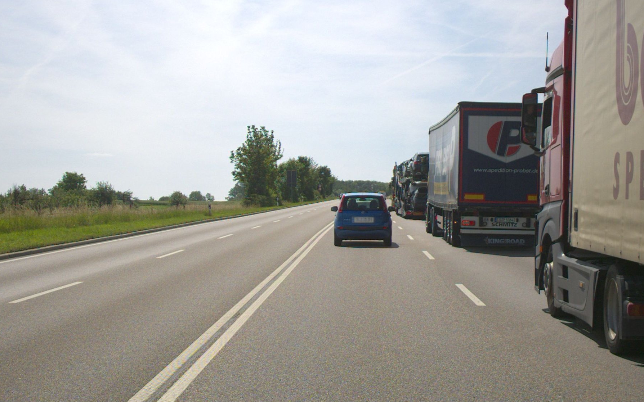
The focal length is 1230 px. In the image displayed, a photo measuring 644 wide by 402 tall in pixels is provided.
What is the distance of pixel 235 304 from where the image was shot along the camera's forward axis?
1676cm

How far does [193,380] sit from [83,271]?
14450 millimetres

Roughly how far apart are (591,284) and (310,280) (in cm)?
889

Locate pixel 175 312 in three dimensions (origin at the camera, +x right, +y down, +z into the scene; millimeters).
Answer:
(-1879, 1420, 15784)

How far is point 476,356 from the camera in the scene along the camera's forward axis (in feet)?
38.5

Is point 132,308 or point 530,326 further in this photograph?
point 132,308

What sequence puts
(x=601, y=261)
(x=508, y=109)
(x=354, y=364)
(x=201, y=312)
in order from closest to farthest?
(x=354, y=364) < (x=601, y=261) < (x=201, y=312) < (x=508, y=109)

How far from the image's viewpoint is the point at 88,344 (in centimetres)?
1250

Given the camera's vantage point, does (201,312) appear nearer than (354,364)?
No

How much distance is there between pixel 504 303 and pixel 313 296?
9.27 ft

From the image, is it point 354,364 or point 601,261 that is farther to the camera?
point 601,261

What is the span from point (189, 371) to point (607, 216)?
4.53 m

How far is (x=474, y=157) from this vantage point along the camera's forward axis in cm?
3231

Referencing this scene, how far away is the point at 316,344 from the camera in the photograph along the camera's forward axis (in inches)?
488

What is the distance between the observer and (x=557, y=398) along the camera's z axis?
9.34 metres

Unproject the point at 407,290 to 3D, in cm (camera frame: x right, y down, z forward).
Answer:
(136, 141, 1956)

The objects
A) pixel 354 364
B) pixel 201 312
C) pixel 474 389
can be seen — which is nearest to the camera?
pixel 474 389

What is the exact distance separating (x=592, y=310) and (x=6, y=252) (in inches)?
700

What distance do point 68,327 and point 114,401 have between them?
16.9 feet

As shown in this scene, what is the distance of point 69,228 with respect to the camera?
4036 centimetres

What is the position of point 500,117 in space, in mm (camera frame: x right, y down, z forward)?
(4705, -2177, 32545)

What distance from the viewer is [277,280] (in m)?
21.7

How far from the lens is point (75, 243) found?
3343 centimetres
